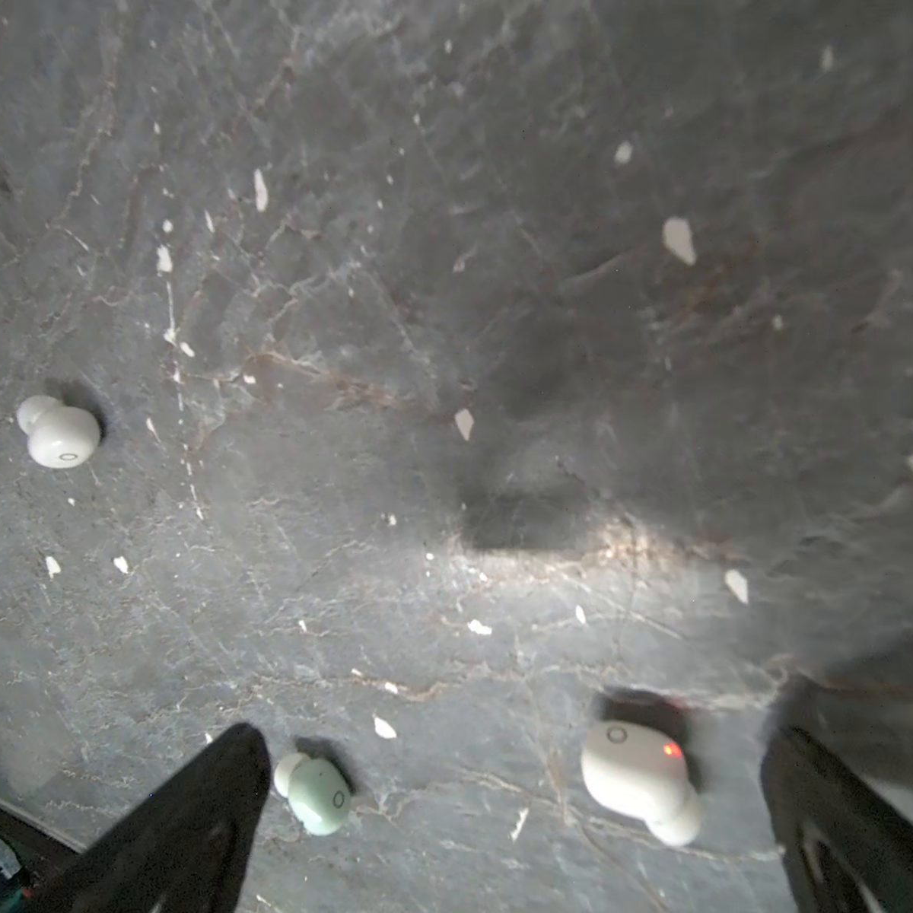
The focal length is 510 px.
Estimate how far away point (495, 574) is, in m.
0.115
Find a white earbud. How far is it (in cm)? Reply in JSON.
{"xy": [634, 765], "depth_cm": 10.4}
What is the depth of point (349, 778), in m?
0.167
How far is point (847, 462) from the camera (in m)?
0.079
